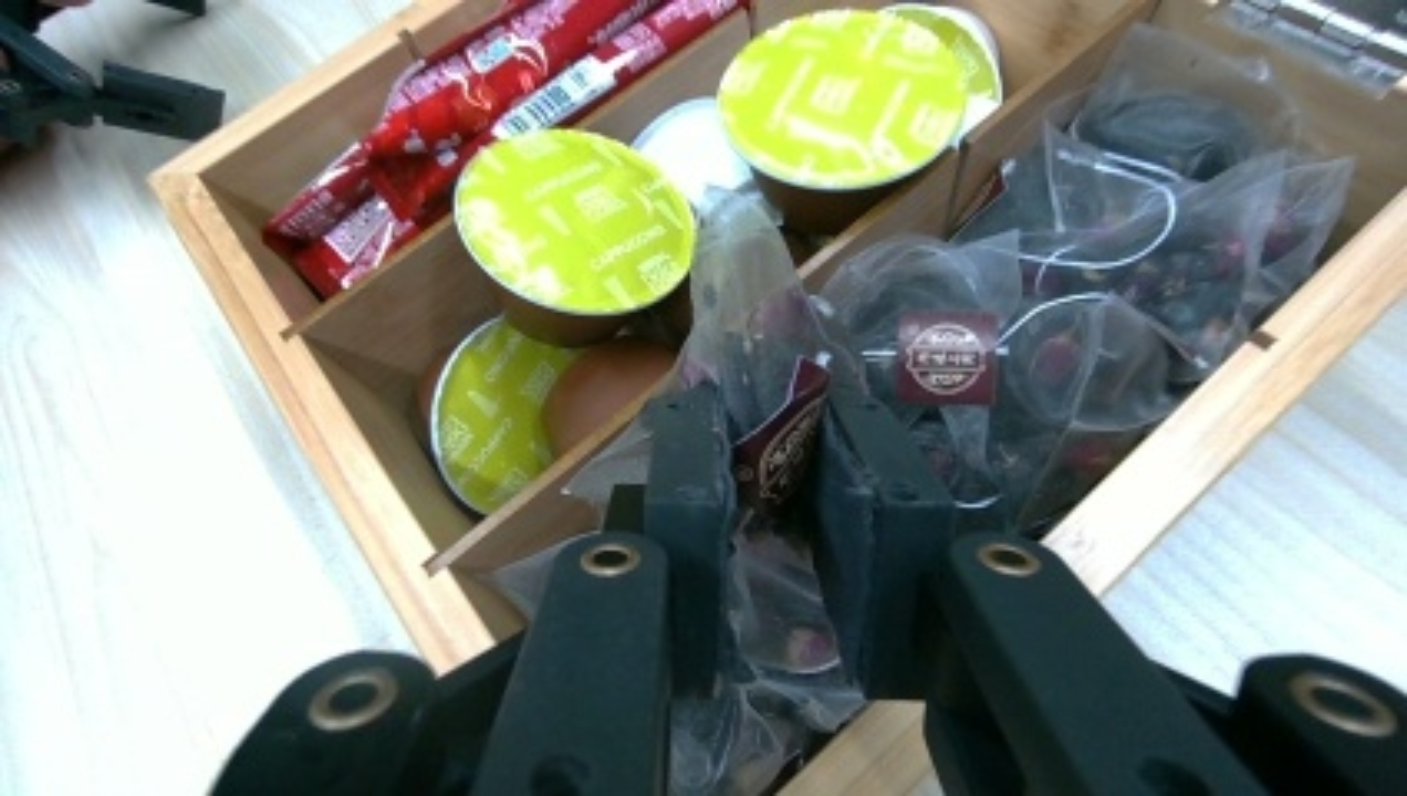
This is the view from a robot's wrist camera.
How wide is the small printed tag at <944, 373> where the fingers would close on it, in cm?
1.8 centimetres, roughly.
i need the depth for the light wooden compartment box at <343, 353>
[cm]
17.3 centimetres or so.
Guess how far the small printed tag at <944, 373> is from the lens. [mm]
Estimated at 152 millimetres.
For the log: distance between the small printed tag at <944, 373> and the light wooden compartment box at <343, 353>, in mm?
I'd say 139 millimetres.
